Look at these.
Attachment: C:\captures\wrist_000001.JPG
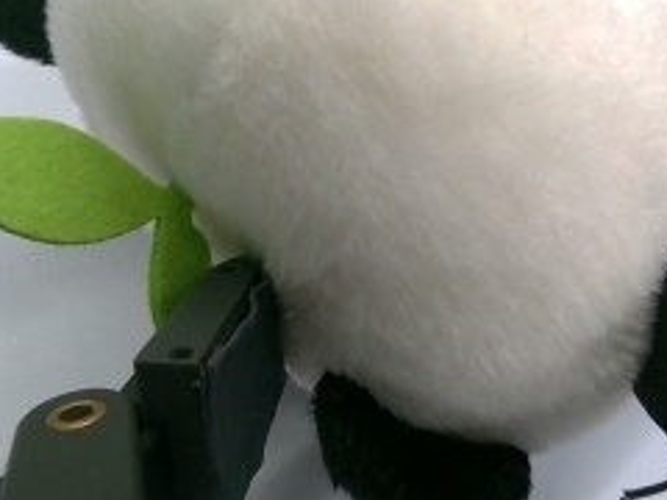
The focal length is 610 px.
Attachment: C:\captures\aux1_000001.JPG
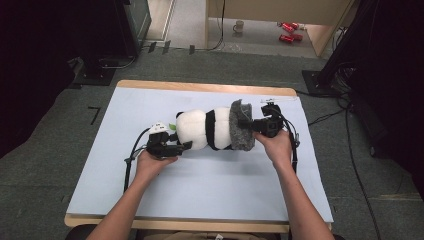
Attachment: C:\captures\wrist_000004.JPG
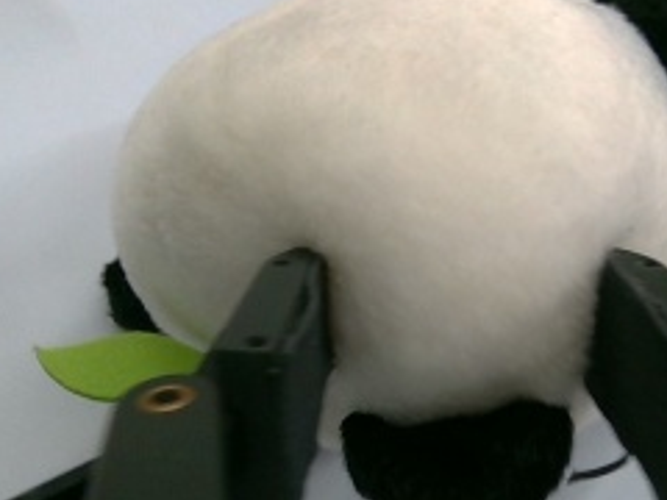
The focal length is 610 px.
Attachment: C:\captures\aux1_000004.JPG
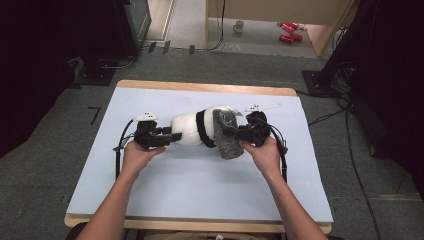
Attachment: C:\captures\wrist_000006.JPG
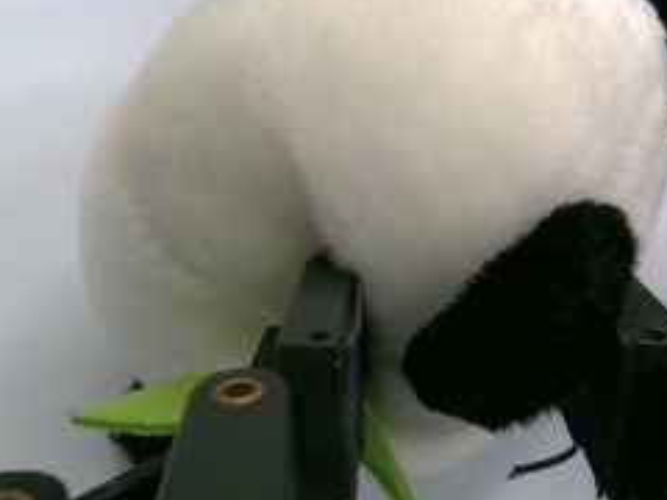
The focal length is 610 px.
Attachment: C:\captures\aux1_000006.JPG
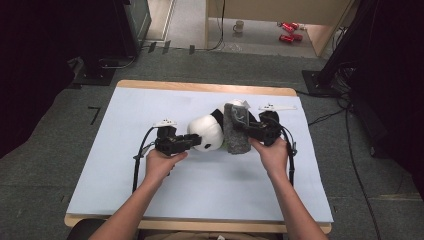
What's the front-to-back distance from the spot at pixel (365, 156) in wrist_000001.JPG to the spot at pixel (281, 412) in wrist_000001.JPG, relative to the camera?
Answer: ~2.4 in
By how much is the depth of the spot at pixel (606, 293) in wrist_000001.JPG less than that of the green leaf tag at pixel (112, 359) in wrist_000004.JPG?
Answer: 3.6 in
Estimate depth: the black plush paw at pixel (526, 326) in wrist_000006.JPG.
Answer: ~3.1 in
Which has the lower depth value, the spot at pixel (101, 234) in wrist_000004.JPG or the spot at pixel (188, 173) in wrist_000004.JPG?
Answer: the spot at pixel (188, 173) in wrist_000004.JPG
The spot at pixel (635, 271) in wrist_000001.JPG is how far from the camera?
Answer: ~3.2 in
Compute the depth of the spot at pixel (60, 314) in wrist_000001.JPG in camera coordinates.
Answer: ~5.6 in
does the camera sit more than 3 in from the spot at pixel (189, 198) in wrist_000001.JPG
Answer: yep
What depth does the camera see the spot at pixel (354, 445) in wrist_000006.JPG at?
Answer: ~3.3 in
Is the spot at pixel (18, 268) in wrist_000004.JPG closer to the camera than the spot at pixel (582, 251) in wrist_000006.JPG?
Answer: nope
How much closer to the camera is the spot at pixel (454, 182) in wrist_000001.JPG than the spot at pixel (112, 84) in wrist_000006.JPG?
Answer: 6.0 in
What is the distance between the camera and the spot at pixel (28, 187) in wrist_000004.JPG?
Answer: ~7.9 in
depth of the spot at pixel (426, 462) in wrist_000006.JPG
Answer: ~4.5 in
